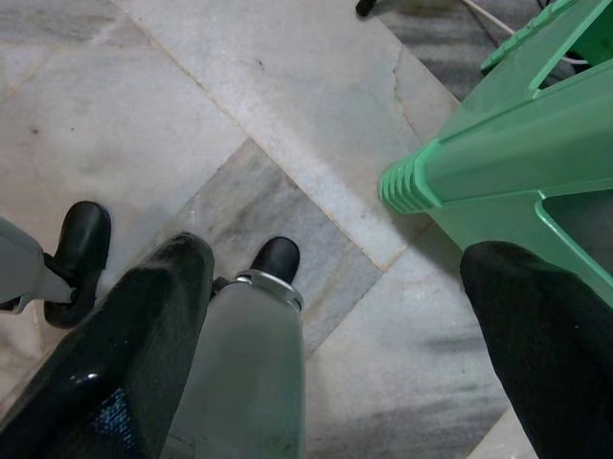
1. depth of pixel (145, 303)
Roughly 65 mm from the viewpoint.
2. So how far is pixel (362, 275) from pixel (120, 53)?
Estimated: 524 mm.
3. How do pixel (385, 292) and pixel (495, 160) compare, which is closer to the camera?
That's pixel (495, 160).
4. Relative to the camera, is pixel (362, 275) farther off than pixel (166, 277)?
yes
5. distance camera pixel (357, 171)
Depth: 636 mm.
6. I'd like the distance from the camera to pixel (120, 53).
608 mm.
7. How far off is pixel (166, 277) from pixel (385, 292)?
I get 598 mm.
